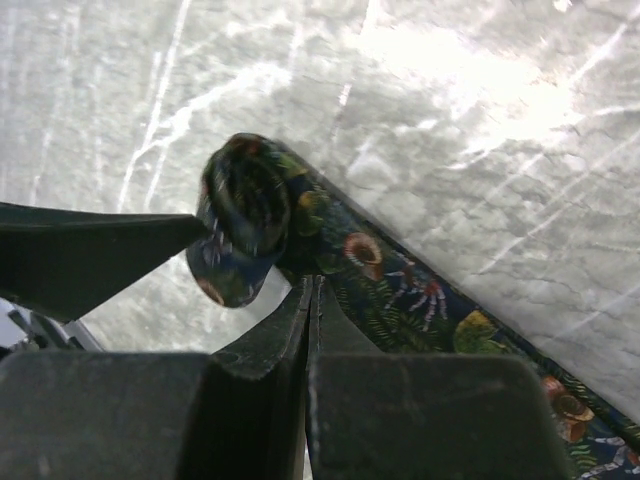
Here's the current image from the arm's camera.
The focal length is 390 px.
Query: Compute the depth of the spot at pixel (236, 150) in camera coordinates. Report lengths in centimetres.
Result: 18.5 centimeters
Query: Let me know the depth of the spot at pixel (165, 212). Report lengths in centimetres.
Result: 27.8 centimeters
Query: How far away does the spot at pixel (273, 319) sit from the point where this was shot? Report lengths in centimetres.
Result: 10.1 centimeters
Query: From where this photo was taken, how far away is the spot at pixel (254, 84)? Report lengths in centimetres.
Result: 20.5 centimeters
